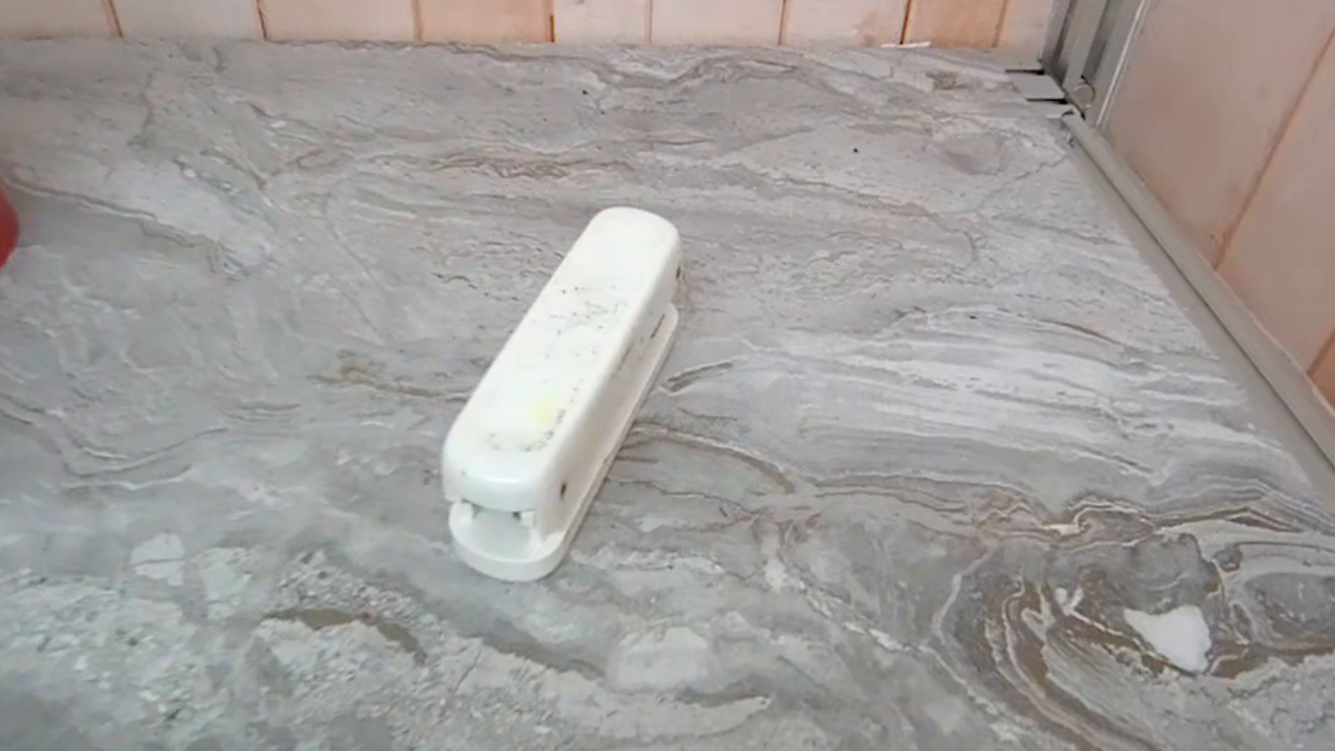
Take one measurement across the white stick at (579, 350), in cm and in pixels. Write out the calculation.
Real size ≈ 10.6 cm
Opposite edges: (472, 567), (649, 211)
Apparent size = √((649 − 472)² + (567 − 211)²) = 398 px
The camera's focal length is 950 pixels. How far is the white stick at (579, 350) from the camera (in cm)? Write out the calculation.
Distance = focal length × real size ÷ apparent size = 950 × 10.6 ÷ 398 = 25.3 cm
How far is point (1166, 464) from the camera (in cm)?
29.2
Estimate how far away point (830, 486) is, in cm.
27.3
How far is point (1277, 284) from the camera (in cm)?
42.7
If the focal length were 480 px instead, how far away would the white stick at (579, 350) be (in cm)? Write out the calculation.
Distance = focal length × real size ÷ apparent size = 480 × 10.6 ÷ 398 = 12.8 cm
